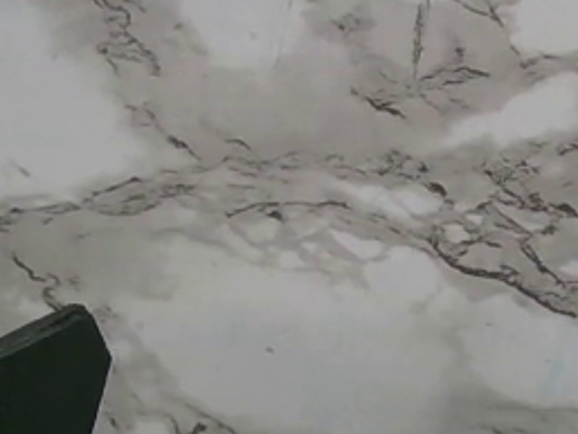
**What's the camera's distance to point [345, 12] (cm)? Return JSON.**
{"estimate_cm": 24.6}

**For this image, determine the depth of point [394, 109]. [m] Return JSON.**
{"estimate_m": 0.228}

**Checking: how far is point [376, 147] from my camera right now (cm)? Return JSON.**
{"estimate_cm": 22.4}

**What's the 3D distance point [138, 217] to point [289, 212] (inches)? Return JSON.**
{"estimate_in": 1.5}

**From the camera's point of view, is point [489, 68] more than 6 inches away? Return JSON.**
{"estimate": true}

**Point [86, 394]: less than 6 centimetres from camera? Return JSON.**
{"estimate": false}

